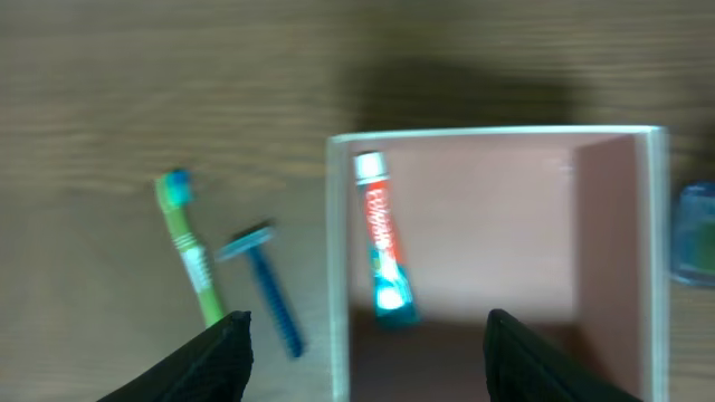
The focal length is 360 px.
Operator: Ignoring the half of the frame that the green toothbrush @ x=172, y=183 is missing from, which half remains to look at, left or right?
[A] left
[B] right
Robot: [A]
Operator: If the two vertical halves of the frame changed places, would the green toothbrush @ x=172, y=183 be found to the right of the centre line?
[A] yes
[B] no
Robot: [A]
